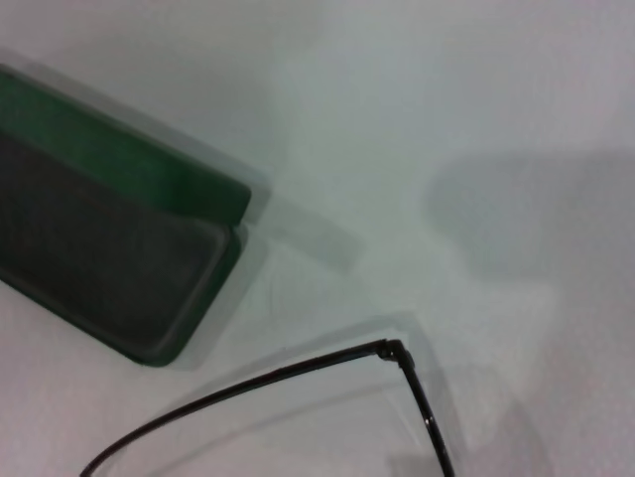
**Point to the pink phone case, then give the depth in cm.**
I can't spot any pink phone case.

**Estimate the true distance between the spot at <373, 391> and the spot at <65, 155>. Round it.**
15 cm

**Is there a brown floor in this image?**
No

